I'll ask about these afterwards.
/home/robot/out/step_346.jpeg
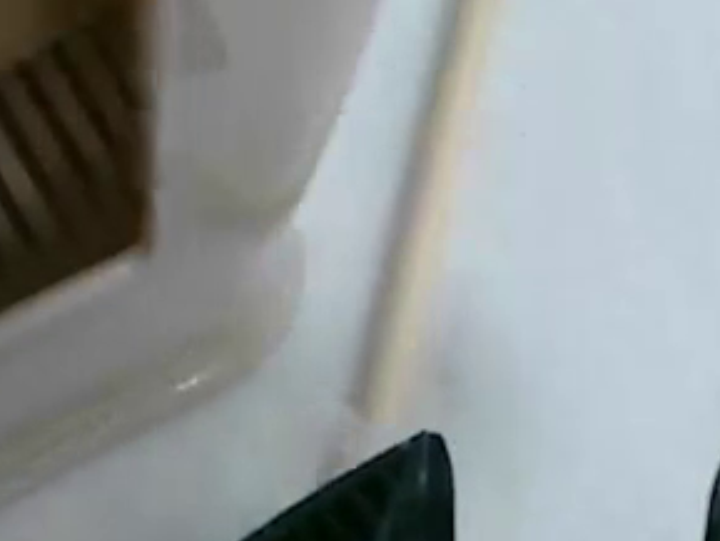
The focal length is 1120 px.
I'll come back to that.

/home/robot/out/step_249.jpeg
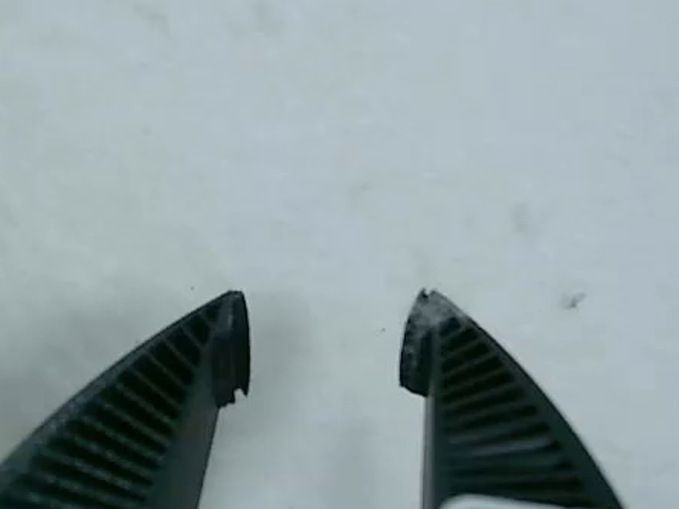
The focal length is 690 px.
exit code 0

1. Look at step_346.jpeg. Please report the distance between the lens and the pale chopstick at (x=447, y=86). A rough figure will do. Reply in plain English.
The z-distance from the camera to the pale chopstick at (x=447, y=86) is 17 centimeters.
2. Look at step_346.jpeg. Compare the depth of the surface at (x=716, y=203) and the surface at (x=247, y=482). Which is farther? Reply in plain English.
Ranking the surface at (x=716, y=203) and the surface at (x=247, y=482) by depth, the farther comes out as the surface at (x=716, y=203).
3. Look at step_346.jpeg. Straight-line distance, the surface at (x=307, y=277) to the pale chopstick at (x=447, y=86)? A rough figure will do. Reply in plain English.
As the crow flies, the surface at (x=307, y=277) to the pale chopstick at (x=447, y=86) is 4 centimeters.
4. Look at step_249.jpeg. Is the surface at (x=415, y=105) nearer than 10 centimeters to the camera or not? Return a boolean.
false
